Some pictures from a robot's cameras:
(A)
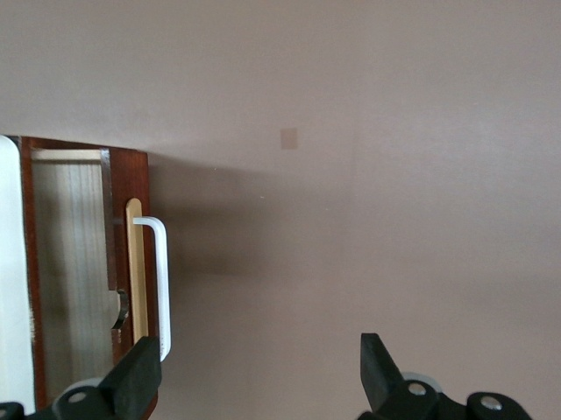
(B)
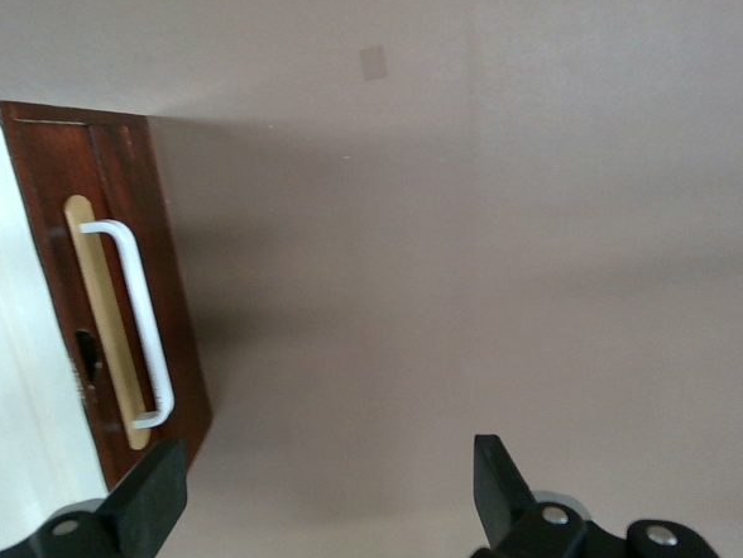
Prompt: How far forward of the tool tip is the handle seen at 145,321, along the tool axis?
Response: About 25.0cm.

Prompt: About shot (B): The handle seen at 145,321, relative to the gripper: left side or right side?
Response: Left.

